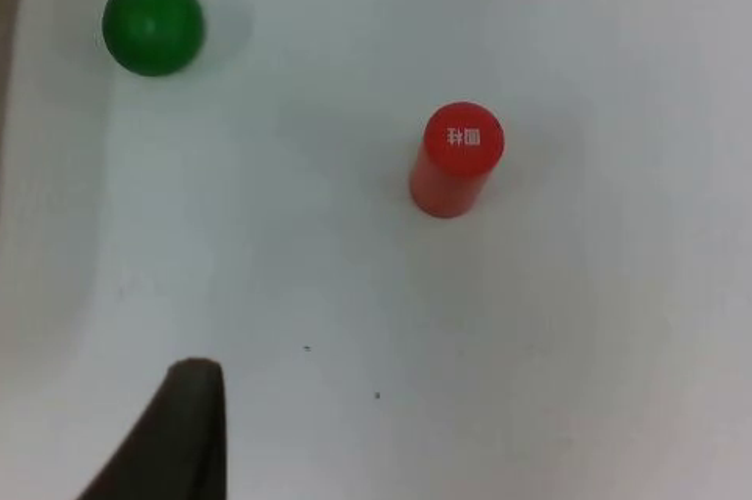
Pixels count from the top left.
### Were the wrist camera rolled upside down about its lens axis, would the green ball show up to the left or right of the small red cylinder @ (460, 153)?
right

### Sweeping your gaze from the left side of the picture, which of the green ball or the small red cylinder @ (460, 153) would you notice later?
the small red cylinder

